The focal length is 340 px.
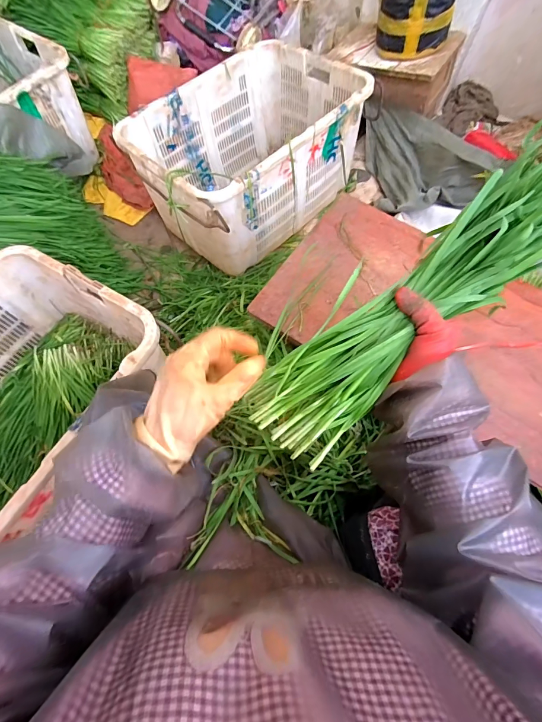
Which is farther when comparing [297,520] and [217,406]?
[297,520]

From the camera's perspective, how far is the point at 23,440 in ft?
2.862

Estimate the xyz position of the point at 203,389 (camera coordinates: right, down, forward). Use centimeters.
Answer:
(-6.0, 2.6, 30.8)

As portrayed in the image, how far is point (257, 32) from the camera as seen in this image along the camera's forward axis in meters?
1.249

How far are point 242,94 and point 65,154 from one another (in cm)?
65.1

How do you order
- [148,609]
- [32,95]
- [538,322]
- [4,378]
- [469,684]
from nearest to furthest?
[469,684], [148,609], [538,322], [4,378], [32,95]

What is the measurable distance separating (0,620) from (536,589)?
39.3 centimetres

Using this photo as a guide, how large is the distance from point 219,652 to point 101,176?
160.2 centimetres

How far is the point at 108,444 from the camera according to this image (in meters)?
0.304

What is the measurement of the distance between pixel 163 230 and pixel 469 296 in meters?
1.203

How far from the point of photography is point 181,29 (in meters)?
1.343

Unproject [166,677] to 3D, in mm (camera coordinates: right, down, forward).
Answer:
(-63, 191, 208)

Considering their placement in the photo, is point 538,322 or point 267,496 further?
point 538,322

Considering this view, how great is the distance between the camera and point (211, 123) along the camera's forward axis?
1.212 meters

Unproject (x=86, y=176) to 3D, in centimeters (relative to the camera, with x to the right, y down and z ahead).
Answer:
(-72.3, -72.6, 135.5)

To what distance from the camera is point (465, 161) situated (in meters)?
1.155

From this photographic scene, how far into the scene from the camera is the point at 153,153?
43.40 inches

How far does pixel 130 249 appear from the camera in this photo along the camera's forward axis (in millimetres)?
1231

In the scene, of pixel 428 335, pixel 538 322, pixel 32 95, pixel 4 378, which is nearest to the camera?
pixel 428 335

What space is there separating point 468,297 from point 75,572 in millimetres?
434

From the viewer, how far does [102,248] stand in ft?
3.612

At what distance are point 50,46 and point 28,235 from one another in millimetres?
748

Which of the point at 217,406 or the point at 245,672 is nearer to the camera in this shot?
the point at 245,672
